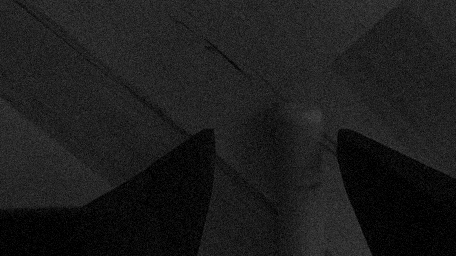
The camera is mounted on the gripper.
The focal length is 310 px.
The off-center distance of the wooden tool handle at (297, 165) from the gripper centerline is 0.005 meters right.
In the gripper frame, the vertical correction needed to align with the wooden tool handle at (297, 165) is 0.007 meters down.
